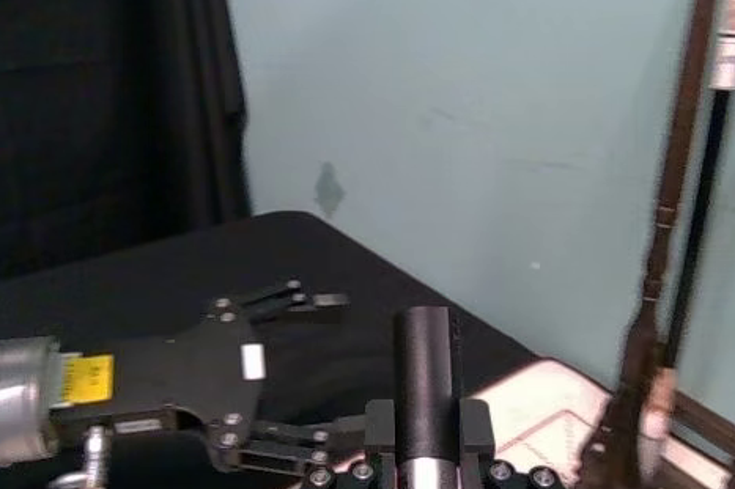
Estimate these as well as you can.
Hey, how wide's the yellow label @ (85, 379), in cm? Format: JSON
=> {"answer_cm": 2.1}
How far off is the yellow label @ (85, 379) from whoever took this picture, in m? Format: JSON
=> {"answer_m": 0.282}
